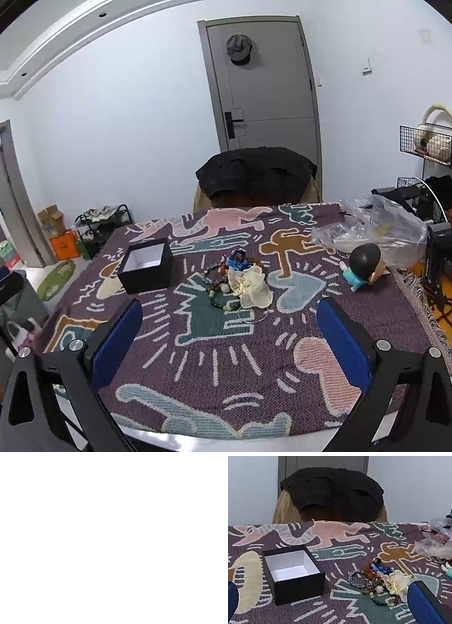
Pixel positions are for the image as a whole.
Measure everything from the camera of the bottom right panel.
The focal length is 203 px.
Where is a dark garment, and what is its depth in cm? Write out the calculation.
Location: (333, 491)
Opposite edges: (280, 483), (383, 501)
Span in the image = √((383 - 280)² + (501 - 483)²) = 105 px
Physical span ≈ 49.4 cm
Depth = focal length × physical span / span in the image = 203 × 49.4 / 105 = 95.5 cm
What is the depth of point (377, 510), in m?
0.924
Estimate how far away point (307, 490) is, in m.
0.859
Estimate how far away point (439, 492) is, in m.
1.108
